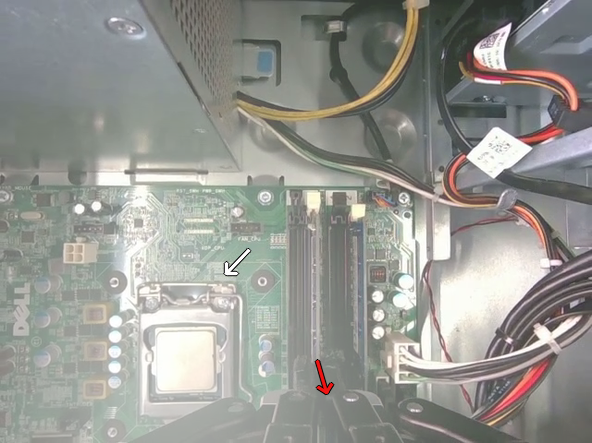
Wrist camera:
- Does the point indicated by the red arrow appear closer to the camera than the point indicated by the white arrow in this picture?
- yes
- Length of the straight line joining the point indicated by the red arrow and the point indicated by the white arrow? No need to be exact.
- approximately 9 centimeters
